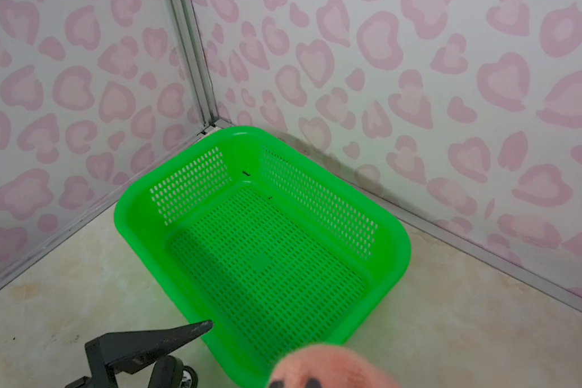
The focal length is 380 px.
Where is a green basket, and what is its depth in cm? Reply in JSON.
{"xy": [269, 250], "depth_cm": 57.4}
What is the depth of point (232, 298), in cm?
52.5
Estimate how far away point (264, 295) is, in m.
0.524
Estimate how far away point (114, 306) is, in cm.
54.1
